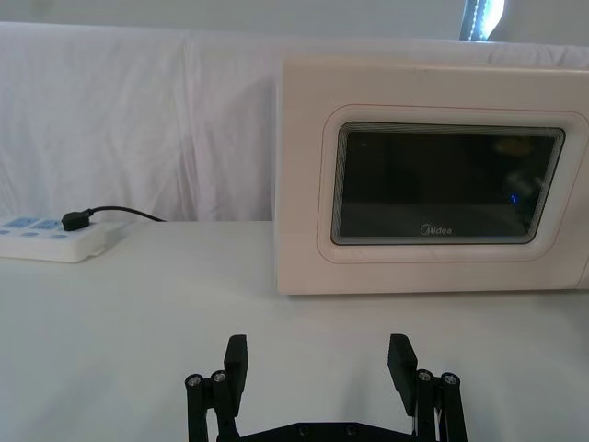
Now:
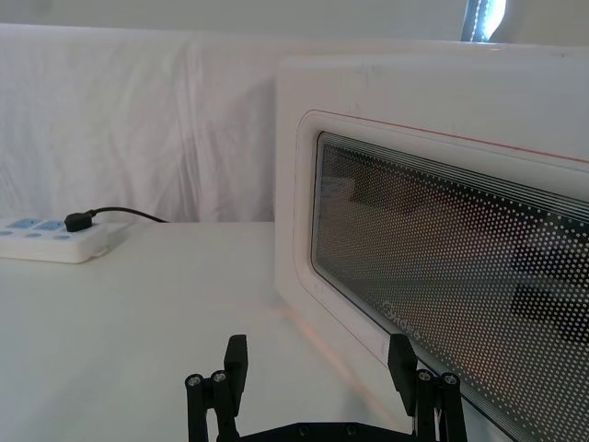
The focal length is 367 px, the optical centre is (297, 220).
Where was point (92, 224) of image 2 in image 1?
[89, 223]
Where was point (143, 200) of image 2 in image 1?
[140, 199]
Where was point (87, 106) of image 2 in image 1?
[85, 105]
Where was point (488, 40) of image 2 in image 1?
[487, 38]
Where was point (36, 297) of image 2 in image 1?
[32, 297]
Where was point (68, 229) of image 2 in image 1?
[65, 228]
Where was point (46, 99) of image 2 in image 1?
[43, 98]
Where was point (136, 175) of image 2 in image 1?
[134, 174]
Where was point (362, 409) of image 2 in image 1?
[360, 408]
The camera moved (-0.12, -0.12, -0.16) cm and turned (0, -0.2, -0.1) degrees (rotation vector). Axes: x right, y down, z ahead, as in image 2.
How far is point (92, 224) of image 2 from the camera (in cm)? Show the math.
Same point in image 1: (89, 223)
Lens distortion: small
With the camera's turn undone = (89, 223) rotated by (0, 0.2, 0.1) degrees = (91, 223)
Shift in x = 91 - 92 = -1 px, too small to triangulate
Estimated depth ≈ 51.8 cm
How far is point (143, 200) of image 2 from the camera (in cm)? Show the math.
Same point in image 1: (140, 199)
Lens distortion: small
With the camera's turn undone = (140, 199) rotated by (0, 0.2, 0.1) degrees = (142, 199)
Shift in x = 142 - 143 = -1 px, too small to triangulate
Estimated depth ≈ 66.1 cm
